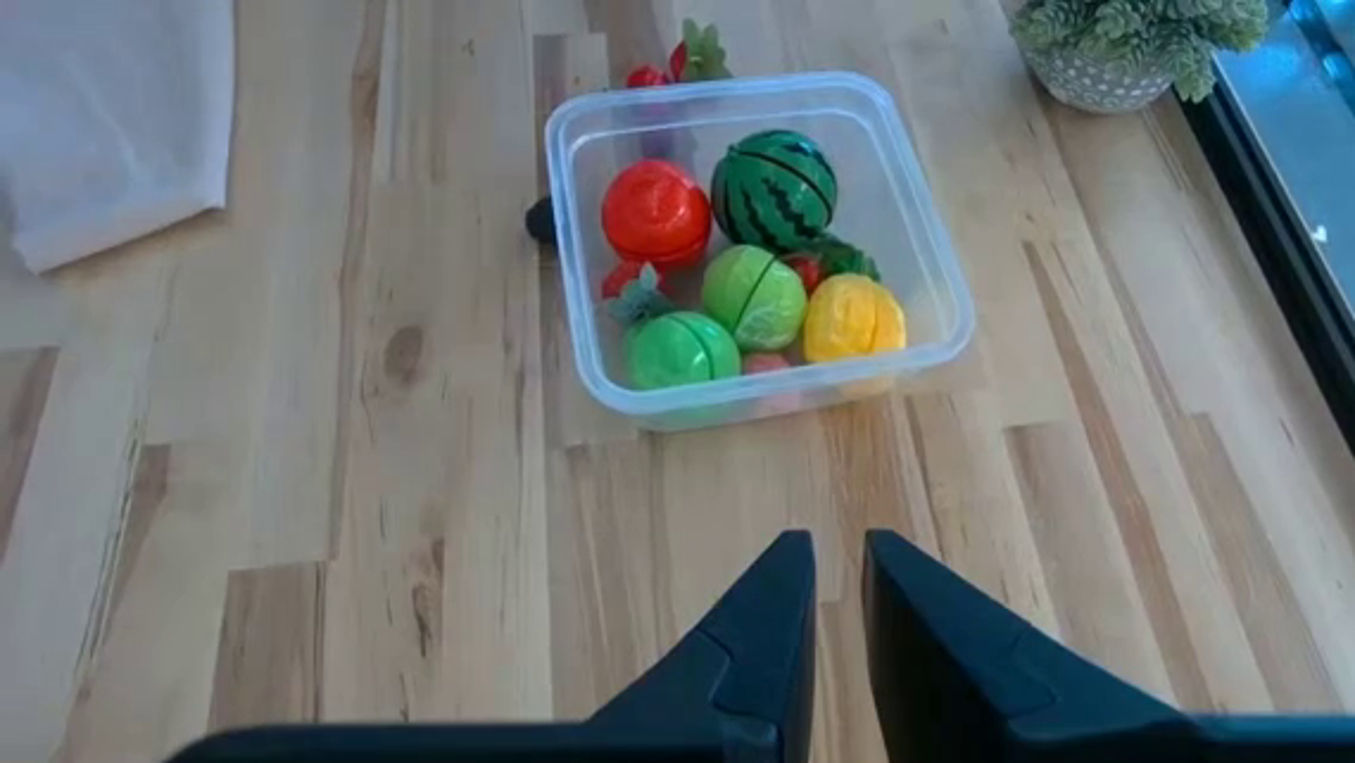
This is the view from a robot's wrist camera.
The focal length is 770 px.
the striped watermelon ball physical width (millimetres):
63
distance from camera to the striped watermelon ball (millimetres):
379
